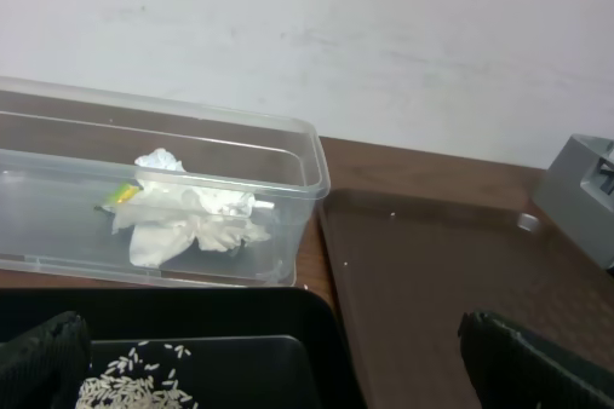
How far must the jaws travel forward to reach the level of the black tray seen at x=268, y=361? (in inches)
4.7 inches
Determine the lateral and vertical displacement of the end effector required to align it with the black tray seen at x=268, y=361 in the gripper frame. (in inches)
left 0.1 inches; down 5.9 inches
